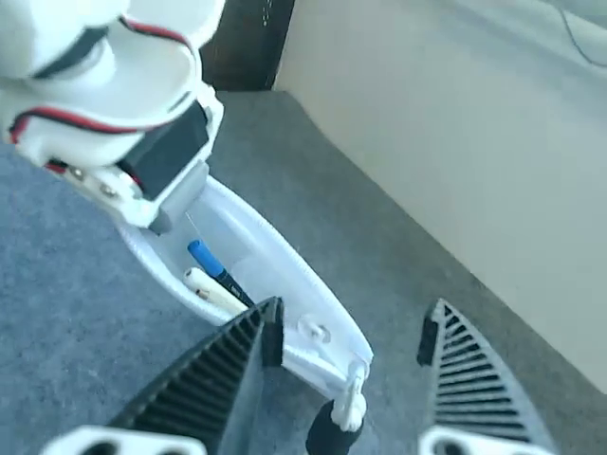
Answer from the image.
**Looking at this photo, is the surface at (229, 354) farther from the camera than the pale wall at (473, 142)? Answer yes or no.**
No.

